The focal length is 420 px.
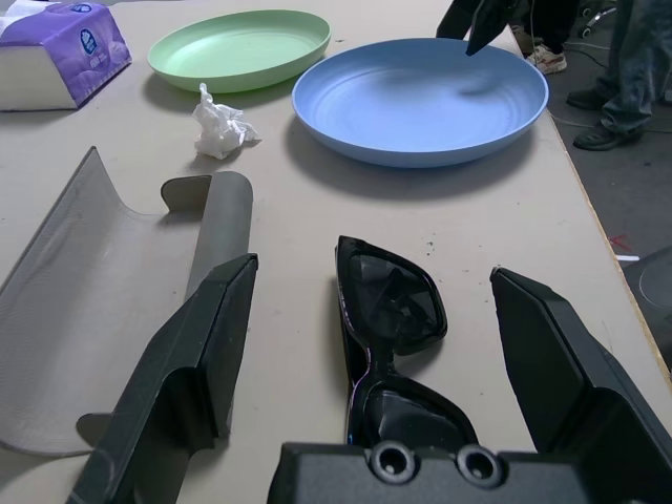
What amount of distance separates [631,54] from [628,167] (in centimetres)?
39.7

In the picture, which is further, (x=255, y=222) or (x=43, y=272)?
(x=255, y=222)

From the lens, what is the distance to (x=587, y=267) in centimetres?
21.3

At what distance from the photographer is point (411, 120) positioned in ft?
1.062

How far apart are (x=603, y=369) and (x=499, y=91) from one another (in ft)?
1.006

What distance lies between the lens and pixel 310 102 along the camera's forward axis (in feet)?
1.098

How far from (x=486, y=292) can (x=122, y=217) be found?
0.712ft

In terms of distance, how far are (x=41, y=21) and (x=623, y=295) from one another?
0.515 metres

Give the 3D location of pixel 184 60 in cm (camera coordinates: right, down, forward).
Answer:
(-16.1, -20.8, 44.0)

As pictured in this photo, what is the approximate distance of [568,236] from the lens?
228 millimetres

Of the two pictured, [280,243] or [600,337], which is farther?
[280,243]

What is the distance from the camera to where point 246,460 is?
6.27 inches

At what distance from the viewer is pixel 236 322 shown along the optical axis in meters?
0.104

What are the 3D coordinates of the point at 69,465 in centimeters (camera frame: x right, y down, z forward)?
(-10.4, 8.3, 16.1)

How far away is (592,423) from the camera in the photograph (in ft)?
0.259

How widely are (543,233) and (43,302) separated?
251mm

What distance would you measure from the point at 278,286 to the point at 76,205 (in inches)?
4.31

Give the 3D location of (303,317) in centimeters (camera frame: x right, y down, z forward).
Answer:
(-1.5, 3.1, 20.4)

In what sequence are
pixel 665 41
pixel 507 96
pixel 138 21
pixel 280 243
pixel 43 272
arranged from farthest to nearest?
1. pixel 665 41
2. pixel 138 21
3. pixel 507 96
4. pixel 280 243
5. pixel 43 272

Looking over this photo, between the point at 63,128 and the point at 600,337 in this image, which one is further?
the point at 63,128

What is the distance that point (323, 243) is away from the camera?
23.9 centimetres

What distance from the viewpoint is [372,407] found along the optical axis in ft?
0.480

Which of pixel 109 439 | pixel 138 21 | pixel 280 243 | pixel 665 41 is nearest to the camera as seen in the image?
pixel 109 439
